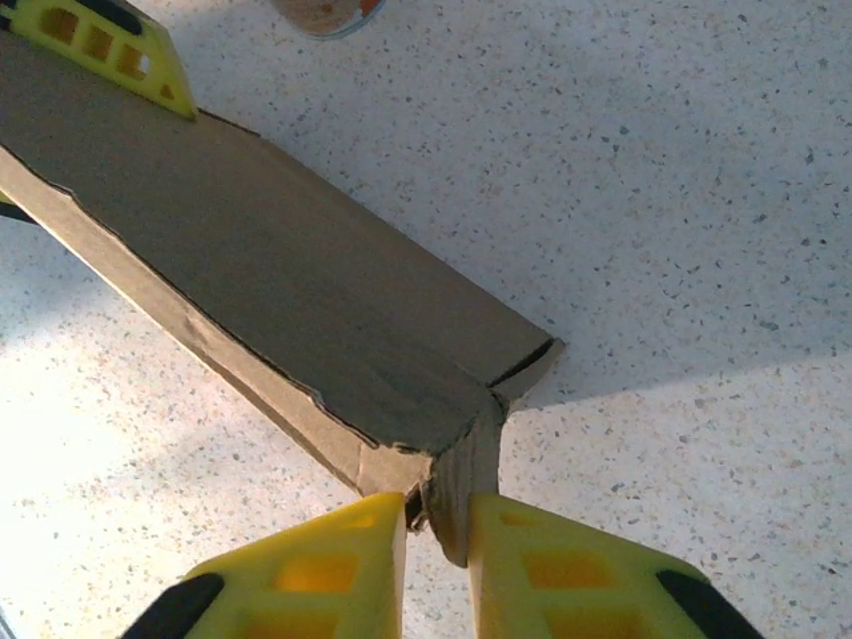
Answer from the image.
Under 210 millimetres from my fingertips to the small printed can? no
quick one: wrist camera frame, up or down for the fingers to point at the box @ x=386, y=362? up
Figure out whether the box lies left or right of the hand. left
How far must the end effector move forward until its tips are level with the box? 27 millimetres
